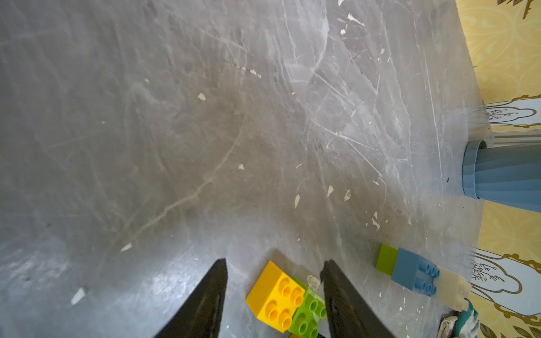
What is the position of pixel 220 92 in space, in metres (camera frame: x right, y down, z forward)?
(-0.034, -0.044, 0.124)

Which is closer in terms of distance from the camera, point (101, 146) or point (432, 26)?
point (101, 146)

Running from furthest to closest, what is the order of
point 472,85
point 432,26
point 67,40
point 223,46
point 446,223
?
point 472,85
point 446,223
point 432,26
point 223,46
point 67,40

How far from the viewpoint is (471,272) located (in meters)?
0.540

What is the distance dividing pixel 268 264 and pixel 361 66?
0.210 meters

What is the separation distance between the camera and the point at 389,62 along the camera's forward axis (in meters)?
0.239

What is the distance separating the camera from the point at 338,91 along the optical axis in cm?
18.8

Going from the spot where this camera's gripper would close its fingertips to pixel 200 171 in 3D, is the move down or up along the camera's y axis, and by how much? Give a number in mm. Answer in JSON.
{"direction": "up", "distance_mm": 46}

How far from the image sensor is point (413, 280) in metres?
0.178

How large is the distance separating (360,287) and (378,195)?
107 millimetres

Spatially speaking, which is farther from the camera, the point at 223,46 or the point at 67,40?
the point at 223,46

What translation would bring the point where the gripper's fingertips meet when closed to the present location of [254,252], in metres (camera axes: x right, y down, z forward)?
(-0.014, 0.013, 0.050)

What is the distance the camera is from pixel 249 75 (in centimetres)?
13.5

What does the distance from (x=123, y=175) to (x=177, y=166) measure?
0.086ft

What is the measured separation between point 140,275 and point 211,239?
41mm

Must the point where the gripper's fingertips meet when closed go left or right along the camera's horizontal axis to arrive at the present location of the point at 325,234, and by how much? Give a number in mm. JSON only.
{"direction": "right", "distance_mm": 53}

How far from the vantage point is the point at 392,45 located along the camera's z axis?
241 mm

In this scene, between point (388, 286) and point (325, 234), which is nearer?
point (325, 234)

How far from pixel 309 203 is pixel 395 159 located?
0.539 ft

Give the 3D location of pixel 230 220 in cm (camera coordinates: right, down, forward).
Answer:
(-3.0, 3.7, 13.3)

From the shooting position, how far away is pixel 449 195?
15.53 inches

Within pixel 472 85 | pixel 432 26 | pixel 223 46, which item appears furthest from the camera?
pixel 472 85

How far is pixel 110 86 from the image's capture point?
9.4cm

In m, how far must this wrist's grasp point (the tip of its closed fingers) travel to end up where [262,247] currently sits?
0.055

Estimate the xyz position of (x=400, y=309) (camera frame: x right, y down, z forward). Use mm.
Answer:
(199, 212, 292)

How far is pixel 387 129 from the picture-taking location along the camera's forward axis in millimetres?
243

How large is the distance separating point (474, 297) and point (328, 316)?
82.0 cm
